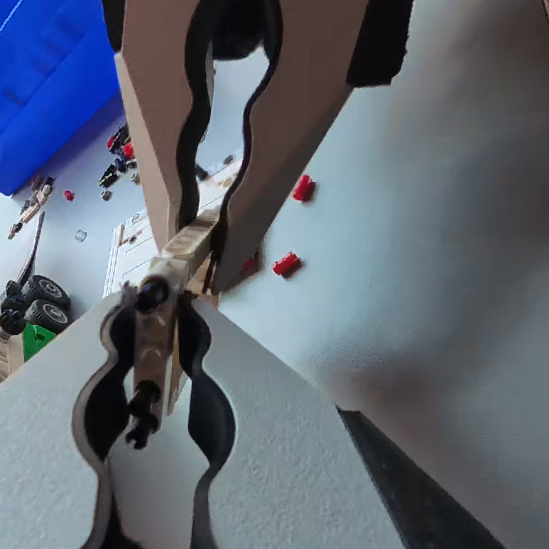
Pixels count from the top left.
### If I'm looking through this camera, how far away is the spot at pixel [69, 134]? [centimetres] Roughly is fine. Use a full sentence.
From the lens, the spot at pixel [69, 134] is about 55 centimetres away.

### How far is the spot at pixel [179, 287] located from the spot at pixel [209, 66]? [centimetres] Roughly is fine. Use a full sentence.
The distance of the spot at pixel [179, 287] from the spot at pixel [209, 66] is about 10 centimetres.

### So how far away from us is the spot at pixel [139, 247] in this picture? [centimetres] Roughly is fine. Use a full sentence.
Measured from the camera, the spot at pixel [139, 247] is 30 centimetres away.

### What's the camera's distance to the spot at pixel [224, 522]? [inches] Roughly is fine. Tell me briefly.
The depth of the spot at pixel [224, 522] is 3 inches.

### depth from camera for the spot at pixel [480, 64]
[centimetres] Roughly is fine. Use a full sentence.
The camera sees the spot at pixel [480, 64] at a depth of 23 centimetres.

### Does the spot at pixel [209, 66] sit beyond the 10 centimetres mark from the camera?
Yes.

